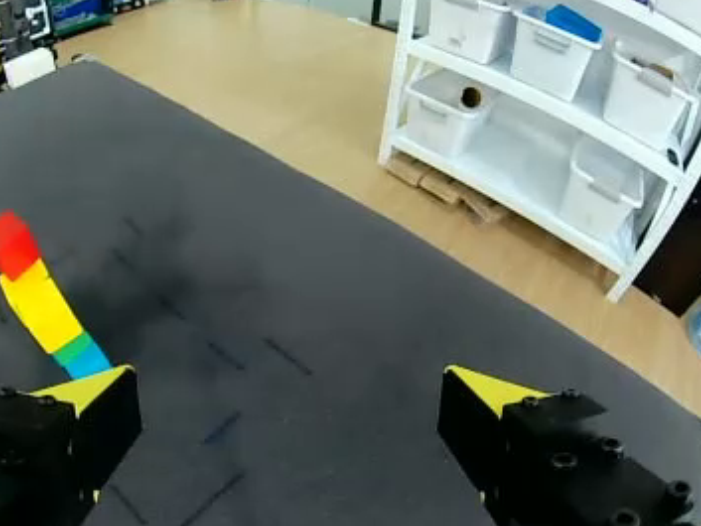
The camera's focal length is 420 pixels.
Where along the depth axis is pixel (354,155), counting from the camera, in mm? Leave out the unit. 1703
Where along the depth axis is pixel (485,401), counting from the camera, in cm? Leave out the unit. 9.3
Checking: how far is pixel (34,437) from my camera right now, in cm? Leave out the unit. 5.8
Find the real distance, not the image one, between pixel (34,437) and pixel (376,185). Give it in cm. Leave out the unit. 157.0
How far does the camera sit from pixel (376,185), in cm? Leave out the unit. 158.4
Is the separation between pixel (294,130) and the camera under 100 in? yes
